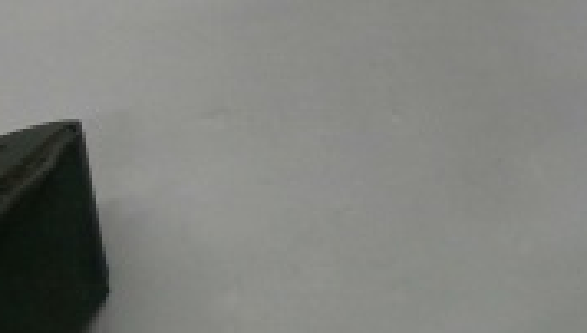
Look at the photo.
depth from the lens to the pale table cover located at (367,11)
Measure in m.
About 0.143m from the camera.
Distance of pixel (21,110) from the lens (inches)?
Approximately 5.3in.
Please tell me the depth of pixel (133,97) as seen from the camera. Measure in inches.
Roughly 5.7in.
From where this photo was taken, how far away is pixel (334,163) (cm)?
Depth: 13.2cm.
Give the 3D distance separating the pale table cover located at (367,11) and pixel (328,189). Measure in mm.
I'd say 39mm.
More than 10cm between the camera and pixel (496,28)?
Yes.
